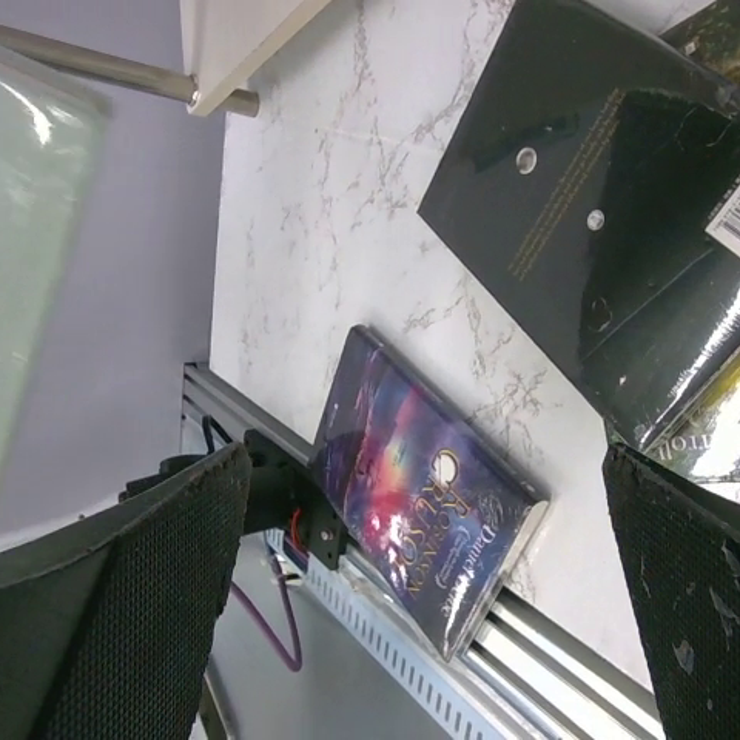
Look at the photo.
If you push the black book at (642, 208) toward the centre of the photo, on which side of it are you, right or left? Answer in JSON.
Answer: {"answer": "right"}
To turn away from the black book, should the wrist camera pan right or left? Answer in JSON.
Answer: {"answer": "left"}
